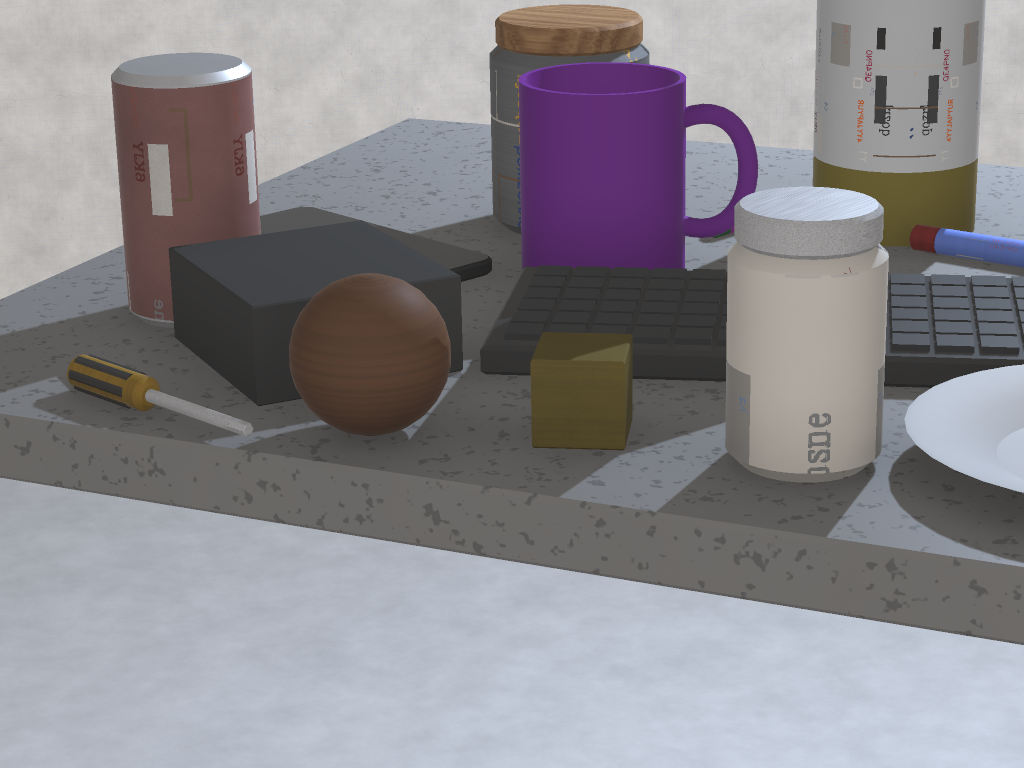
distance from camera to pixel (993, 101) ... 368.1 centimeters.
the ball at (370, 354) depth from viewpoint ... 89.7 centimeters.
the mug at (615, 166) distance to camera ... 110.5 centimeters.
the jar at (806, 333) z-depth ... 85.1 centimeters.
